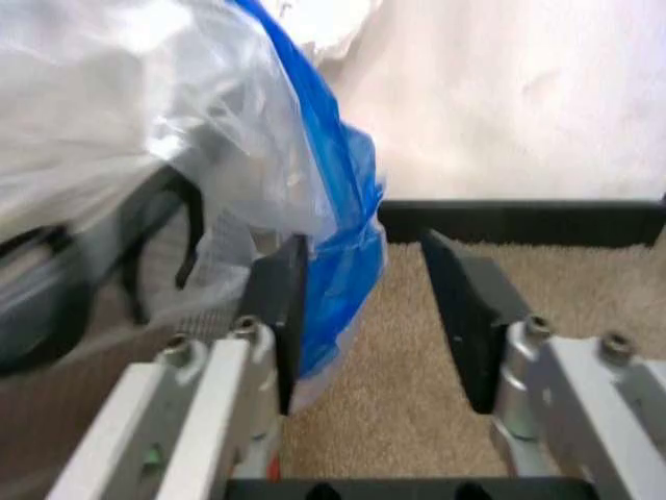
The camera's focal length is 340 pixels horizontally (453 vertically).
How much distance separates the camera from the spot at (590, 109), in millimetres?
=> 346
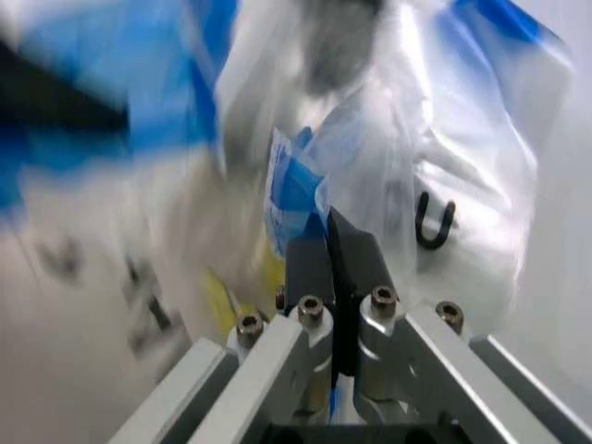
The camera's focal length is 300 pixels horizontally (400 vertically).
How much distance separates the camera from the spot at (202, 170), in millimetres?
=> 289
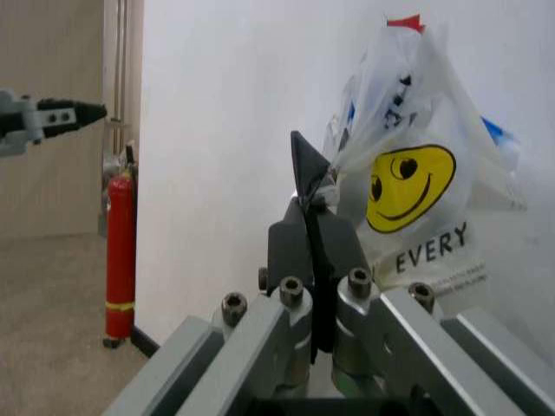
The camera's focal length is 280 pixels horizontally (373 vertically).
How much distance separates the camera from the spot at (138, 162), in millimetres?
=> 969
